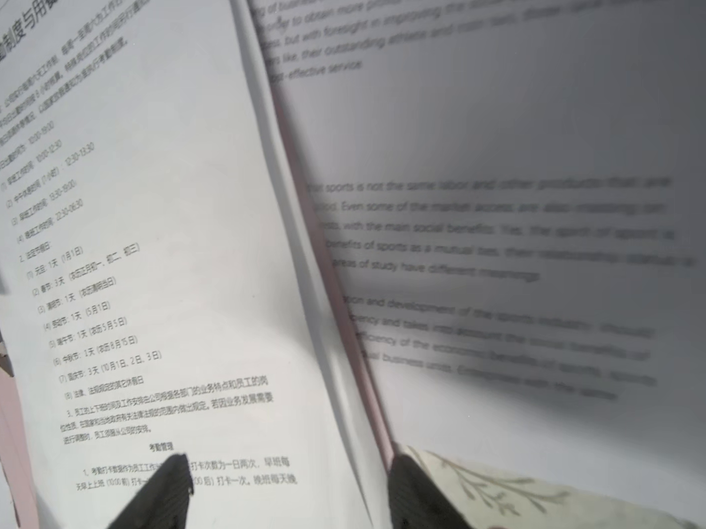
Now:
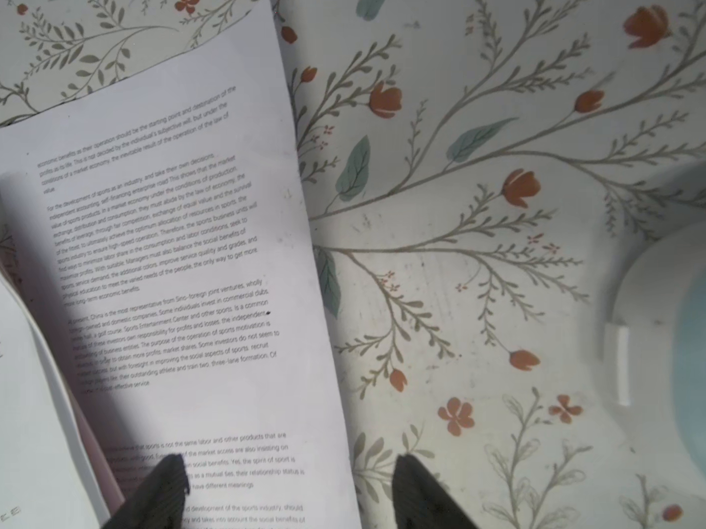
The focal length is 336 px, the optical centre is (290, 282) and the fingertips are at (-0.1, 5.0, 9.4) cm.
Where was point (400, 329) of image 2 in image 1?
out of view
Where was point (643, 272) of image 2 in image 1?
out of view
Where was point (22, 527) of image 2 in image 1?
[137, 274]
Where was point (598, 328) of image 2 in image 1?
out of view
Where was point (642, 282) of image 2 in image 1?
out of view
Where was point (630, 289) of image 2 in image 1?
out of view
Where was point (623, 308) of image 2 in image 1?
out of view
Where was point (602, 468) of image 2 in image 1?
out of view
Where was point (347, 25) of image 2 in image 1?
out of view
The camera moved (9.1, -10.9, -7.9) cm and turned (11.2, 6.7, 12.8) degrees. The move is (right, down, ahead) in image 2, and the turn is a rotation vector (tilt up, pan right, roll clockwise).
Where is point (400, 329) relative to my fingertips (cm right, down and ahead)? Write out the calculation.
Match in image 1: out of view, so can't triangulate
Depth ~ 17.0 cm
Right of the camera ~ 5.6 cm
Down from the camera ~ 2.2 cm
From the fingertips = (right, down, depth) - fingertips = (5.6, 2.2, 17.0) - (-0.1, 5.0, 9.4) = (5.7, -2.8, 7.6) cm
Between the fingers? no
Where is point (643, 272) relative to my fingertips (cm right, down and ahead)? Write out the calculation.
Match in image 1: out of view, so can't triangulate
Depth ~ 13.0 cm
Right of the camera = (x - centre x) * depth / focal length = (643 - 290) * 13.0 / 336 = 13.7 cm
Down from the camera = (y - centre y) * depth / focal length = (272 - 282) * 13.0 / 336 = -0.4 cm
From the fingertips = (right, down, depth) - fingertips = (13.7, -0.4, 13.0) - (-0.1, 5.0, 9.4) = (13.8, -5.4, 3.6) cm
Between the fingers? no
